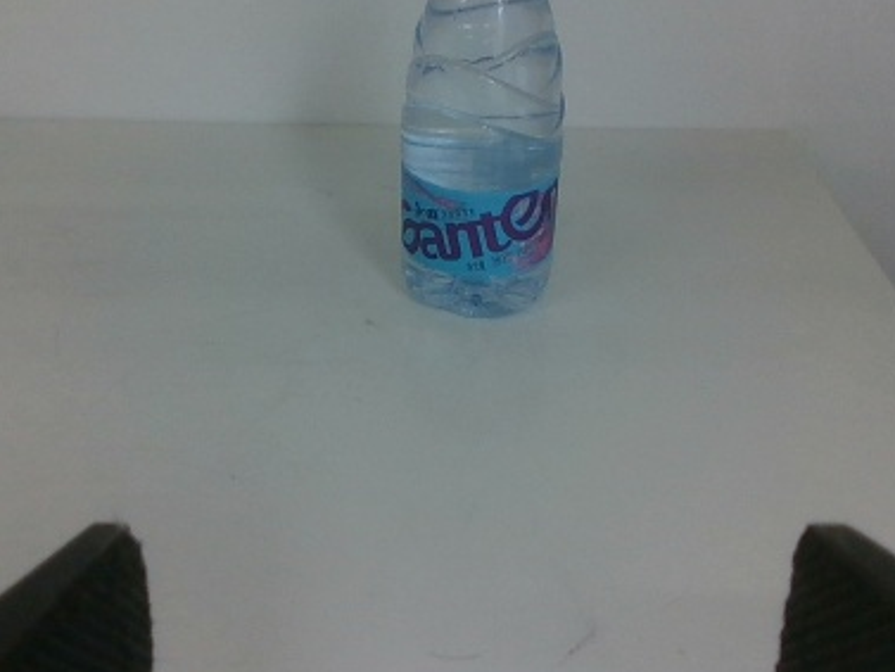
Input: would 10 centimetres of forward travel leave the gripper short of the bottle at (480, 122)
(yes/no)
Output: yes
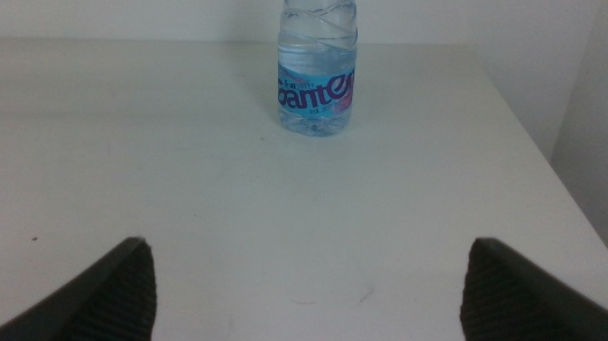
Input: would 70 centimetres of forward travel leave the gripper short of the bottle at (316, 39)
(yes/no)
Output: no
